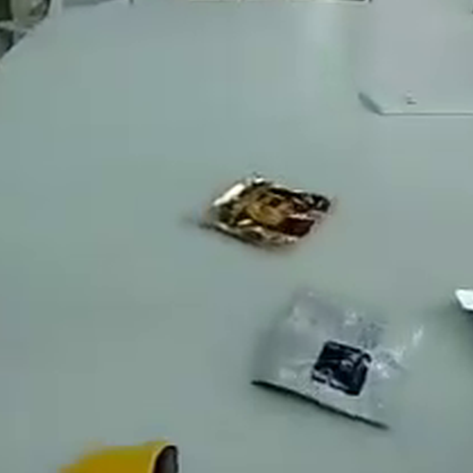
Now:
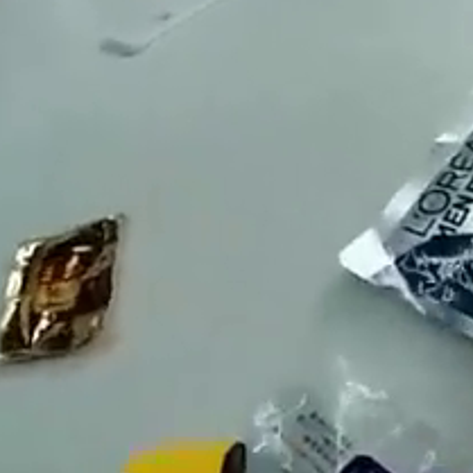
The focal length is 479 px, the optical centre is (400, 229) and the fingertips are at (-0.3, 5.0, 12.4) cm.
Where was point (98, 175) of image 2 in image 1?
[326, 170]
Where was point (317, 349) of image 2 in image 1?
[415, 325]
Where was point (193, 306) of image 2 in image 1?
[355, 268]
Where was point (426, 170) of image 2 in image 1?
out of view
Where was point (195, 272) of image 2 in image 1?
[366, 254]
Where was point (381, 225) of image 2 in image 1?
out of view
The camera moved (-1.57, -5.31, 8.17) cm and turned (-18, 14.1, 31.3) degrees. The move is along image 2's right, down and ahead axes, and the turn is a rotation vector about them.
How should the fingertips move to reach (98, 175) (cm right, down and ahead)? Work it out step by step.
In image 1: (326, 170)
Lens distortion: too large to triangulate
Estimated depth ~ 20.0 cm
Right of the camera ~ -14.8 cm
Down from the camera ~ -2.6 cm
Offset = (right, down, depth) - fingertips = (-14.8, -2.6, 20.0) - (-0.3, 5.0, 12.4) = (-14.5, -7.6, 7.6) cm
If I closed now, would that point be between the fingertips? no
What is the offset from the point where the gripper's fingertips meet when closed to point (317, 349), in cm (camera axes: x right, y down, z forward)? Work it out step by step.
In image 1: (415, 325)
Lens distortion: small
Corrected for the turn = (415, 325) rotated by (18, -14.1, -31.3) degrees = (309, 190)
Disparity in y = 190 - 349 = -159 px
Pixels from centre = 190 - 229 = -39 px
Depth = (focal length * move down - pixels from centre * move ahead) / disparity = (479 * (-5.31) - (-39) * 8.17) / (-159) = (-2543.49 - (-318.63)) / (-159) = -2224.86 / (-159) = 14.0 cm
Right of the camera = (x - centre x) * depth / focal length = (317 - 400) * 14.0 / 479 = -2.4 cm
Down from the camera = (y - centre y) * depth / focal length = (349 - 229) * 14.0 / 479 = 3.5 cm
Offset = (right, down, depth) - fingertips = (-2.4, 3.5, 14.0) - (-0.3, 5.0, 12.4) = (-2.1, -1.5, 1.6) cm
If I closed now, would that point be between the fingertips? no
